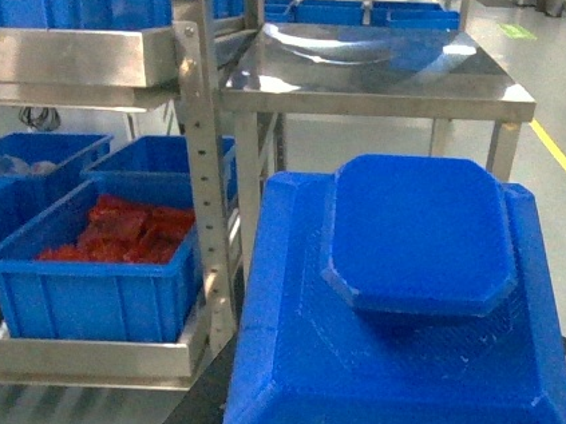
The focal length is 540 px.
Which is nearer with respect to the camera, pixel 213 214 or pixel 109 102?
pixel 109 102

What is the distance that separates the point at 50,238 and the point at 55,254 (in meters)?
0.066

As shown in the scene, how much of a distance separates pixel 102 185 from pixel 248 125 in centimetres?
58.8

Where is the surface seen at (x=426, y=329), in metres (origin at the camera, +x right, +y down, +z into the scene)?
(0.018, 0.015, 0.066)

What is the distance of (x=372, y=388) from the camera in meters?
0.061

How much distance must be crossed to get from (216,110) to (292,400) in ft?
2.875

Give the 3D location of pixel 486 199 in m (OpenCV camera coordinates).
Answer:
(0.025, -0.002, 0.066)

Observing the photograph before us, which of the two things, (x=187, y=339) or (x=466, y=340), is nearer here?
(x=466, y=340)

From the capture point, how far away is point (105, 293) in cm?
99.4

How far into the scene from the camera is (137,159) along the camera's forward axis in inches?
68.61

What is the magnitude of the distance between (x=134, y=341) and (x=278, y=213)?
102.0 centimetres

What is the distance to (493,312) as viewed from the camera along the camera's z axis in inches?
2.62

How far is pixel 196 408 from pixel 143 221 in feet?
4.200

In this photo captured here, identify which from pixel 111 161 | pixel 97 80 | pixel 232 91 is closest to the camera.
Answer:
pixel 97 80

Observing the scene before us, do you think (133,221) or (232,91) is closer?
(232,91)

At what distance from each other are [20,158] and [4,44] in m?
1.173

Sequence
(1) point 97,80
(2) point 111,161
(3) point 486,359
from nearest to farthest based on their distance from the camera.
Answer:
(3) point 486,359 → (1) point 97,80 → (2) point 111,161

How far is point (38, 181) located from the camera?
1450 mm

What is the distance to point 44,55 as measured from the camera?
2.413 feet

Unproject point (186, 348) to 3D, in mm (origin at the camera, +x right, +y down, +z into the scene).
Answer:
(-173, 249, 999)

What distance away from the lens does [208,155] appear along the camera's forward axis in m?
0.939

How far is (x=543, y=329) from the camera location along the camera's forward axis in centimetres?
6.5

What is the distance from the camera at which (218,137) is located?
939mm
